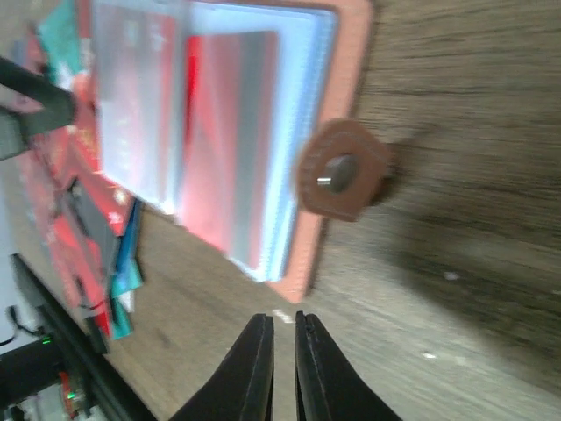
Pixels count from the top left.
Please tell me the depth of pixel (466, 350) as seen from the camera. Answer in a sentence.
That's 0.095 m.
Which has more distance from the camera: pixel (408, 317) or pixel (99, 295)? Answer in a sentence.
Pixel (99, 295) is more distant.
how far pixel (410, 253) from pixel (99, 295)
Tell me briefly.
roughly 0.262 m
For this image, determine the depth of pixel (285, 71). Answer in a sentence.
Its depth is about 0.108 m.
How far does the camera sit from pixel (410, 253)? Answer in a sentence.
Its depth is about 0.101 m.
